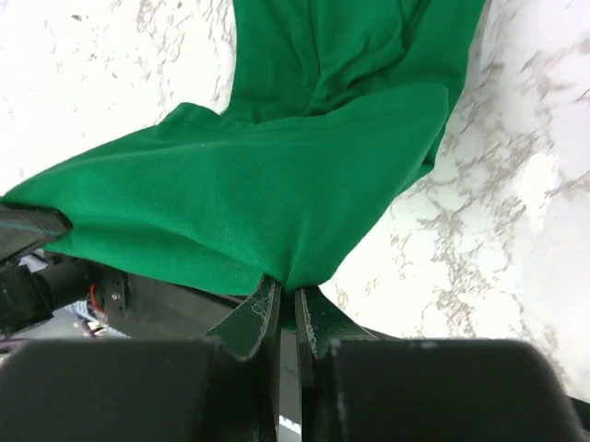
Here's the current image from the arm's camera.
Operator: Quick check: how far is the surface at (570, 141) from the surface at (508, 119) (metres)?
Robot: 0.040 m
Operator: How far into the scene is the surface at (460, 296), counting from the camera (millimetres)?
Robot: 290 mm
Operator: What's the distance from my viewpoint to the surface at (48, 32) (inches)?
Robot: 18.3 in
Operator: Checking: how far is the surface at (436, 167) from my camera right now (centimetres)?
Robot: 27.6 cm
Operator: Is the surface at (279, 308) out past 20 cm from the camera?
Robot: No
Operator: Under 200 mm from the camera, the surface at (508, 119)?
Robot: No
